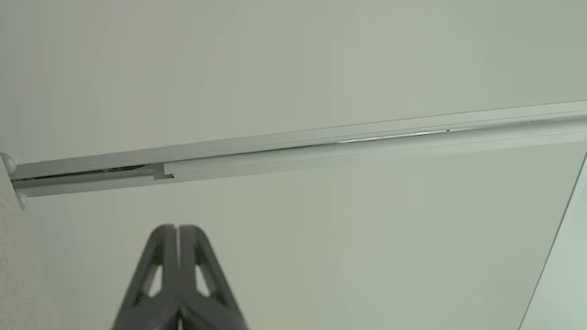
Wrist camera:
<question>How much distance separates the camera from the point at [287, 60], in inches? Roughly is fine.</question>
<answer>28 inches</answer>
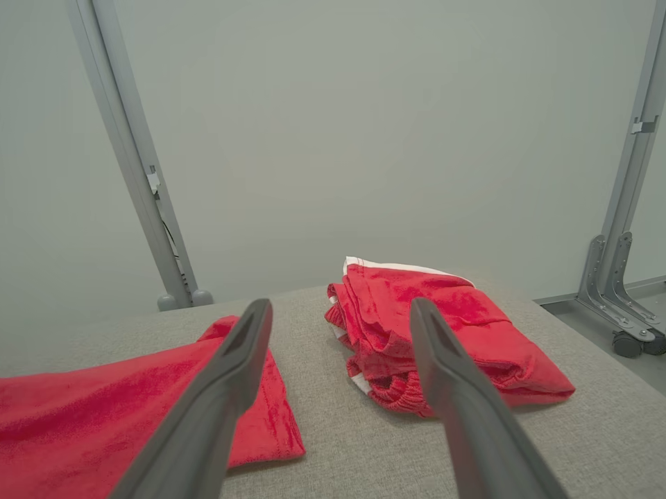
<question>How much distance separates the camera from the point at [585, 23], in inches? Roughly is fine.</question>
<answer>25 inches</answer>
